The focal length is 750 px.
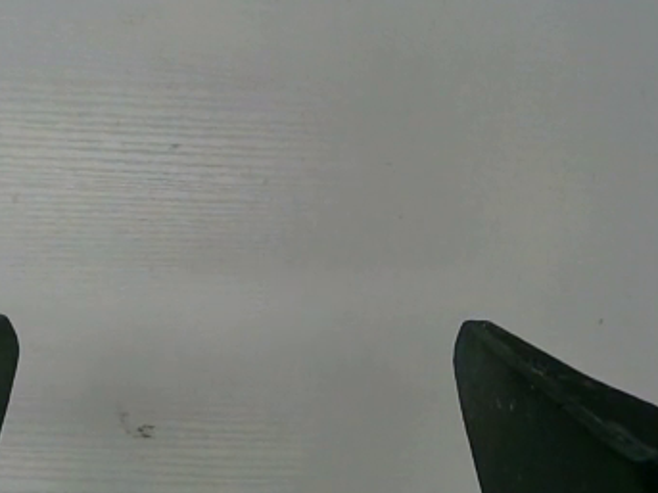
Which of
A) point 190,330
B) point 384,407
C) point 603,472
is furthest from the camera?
point 384,407

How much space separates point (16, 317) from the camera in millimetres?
318

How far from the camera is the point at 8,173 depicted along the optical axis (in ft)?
1.042

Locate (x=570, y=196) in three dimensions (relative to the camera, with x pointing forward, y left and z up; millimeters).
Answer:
(386, -120, 25)

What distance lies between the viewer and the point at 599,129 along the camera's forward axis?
392mm

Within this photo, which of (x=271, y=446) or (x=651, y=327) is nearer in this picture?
(x=271, y=446)

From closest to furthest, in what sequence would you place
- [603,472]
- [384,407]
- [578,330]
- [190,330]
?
[603,472]
[190,330]
[384,407]
[578,330]

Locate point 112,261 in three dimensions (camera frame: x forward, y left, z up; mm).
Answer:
(329, 97, -7)

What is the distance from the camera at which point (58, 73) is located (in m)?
0.324

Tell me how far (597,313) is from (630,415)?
307mm

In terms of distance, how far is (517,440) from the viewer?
0.118 m

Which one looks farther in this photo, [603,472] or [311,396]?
[311,396]

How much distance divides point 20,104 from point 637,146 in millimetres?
304

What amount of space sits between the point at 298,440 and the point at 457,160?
15.4 cm

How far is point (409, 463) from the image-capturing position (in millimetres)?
361

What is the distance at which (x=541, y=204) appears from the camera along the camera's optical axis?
0.382 m

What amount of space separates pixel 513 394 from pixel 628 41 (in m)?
0.330

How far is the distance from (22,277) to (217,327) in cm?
8.9

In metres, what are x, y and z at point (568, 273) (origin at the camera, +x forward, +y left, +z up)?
(0.385, -0.119, -0.014)

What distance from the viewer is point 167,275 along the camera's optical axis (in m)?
0.335

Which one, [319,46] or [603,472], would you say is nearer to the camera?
[603,472]

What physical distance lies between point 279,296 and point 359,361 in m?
0.049

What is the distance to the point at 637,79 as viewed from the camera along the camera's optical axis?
0.398 metres
